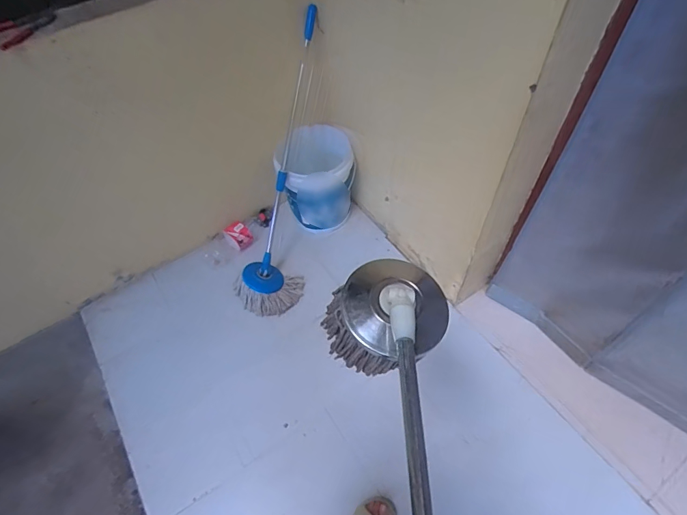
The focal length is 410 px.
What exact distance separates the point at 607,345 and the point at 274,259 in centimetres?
117.5

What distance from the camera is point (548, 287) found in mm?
1312

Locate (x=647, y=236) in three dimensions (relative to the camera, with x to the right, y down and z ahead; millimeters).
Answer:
(712, -48, 973)

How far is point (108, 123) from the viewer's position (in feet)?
4.541

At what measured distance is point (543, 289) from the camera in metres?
1.342

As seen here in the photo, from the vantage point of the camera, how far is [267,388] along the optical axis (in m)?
1.396

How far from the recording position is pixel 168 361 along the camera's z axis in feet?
4.818

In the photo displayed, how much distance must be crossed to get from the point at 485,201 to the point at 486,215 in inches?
1.72

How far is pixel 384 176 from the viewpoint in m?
1.535

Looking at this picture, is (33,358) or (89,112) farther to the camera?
(33,358)

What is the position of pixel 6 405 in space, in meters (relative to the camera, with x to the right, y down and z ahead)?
(-1.169, 0.513, 1.378)

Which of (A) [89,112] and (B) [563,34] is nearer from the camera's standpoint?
(B) [563,34]

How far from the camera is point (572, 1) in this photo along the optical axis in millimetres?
704

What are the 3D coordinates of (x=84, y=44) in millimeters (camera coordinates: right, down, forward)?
(-722, -592, 1113)

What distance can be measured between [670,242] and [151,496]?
1542mm

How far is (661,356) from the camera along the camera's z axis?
1.093 metres

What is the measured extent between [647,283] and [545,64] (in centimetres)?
61.3

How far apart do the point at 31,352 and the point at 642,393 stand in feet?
6.716

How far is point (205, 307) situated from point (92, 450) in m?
0.578

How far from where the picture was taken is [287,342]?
1.486 meters

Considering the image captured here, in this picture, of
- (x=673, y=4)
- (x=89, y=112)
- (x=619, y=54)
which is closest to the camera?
(x=673, y=4)

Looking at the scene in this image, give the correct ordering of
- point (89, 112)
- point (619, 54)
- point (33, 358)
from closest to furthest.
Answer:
point (619, 54)
point (89, 112)
point (33, 358)

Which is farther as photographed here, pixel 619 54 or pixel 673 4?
pixel 619 54
